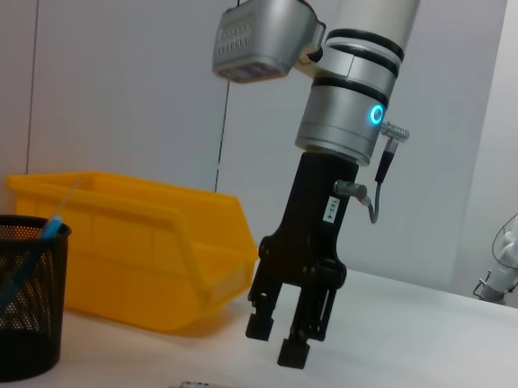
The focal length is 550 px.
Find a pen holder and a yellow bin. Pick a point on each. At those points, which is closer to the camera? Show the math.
Pen holder: at (19, 297), depth ~ 38.5 cm
Yellow bin: at (141, 243), depth ~ 49.4 cm
Depths: 38.5 < 49.4
Closer to the camera: pen holder
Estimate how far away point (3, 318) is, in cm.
38.3
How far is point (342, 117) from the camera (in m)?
0.367
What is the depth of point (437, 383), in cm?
49.1
